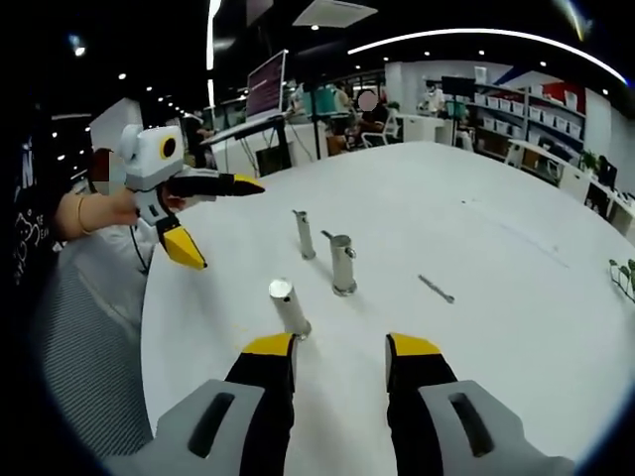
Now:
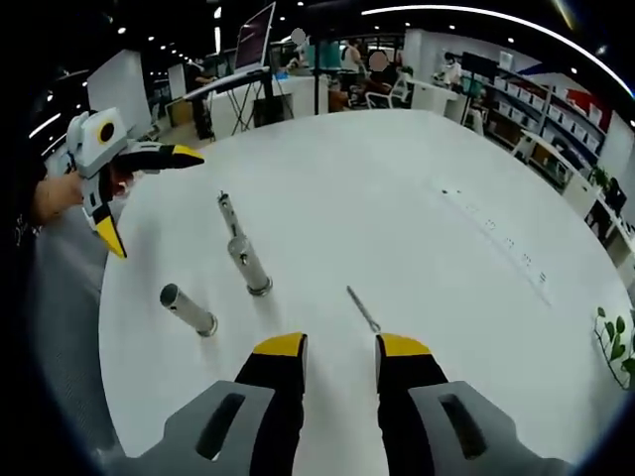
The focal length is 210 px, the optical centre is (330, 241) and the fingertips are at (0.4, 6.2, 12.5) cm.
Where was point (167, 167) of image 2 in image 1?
[226, 194]
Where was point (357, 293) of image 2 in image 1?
[429, 279]
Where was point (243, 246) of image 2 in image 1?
[348, 242]
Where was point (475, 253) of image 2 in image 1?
[501, 241]
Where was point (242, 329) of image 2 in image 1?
[339, 326]
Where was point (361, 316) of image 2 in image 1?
[441, 299]
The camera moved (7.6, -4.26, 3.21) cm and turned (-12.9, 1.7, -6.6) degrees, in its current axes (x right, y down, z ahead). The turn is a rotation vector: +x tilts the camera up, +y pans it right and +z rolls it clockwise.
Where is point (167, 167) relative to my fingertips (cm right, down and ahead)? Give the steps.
Match in image 1: (226, 194)
Lens distortion: too large to triangulate
Depth ≈ 19.1 cm
Right of the camera ≈ -20.5 cm
Down from the camera ≈ -9.4 cm
From the fingertips = (right, down, depth) − fingertips = (-20.5, -9.4, 19.1) − (0.4, 6.2, 12.5) = (-20.9, -15.6, 6.6) cm
Between the fingers? no
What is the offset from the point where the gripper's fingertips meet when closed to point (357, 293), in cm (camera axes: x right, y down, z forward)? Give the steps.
Match in image 1: (429, 279)
Lens distortion: too large to triangulate
Depth ≈ 19.4 cm
Right of the camera = (x − centre x) × depth / focal length = (357 − 330) × 19.4 / 210 = 2.5 cm
Down from the camera = (y − centre y) × depth / focal length = (293 − 241) × 19.4 / 210 = 4.8 cm
From the fingertips = (right, down, depth) − fingertips = (2.5, 4.8, 19.4) − (0.4, 6.2, 12.5) = (2.1, -1.4, 6.9) cm
Between the fingers? no
